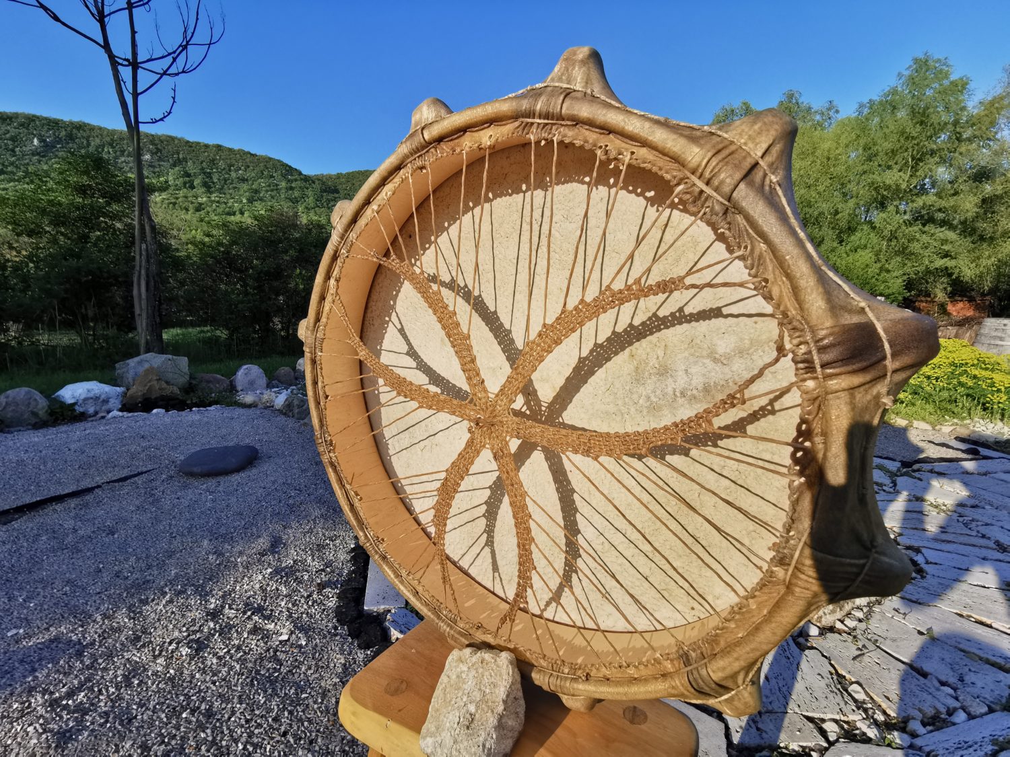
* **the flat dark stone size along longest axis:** 0.45 m
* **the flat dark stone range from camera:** 3.08 m
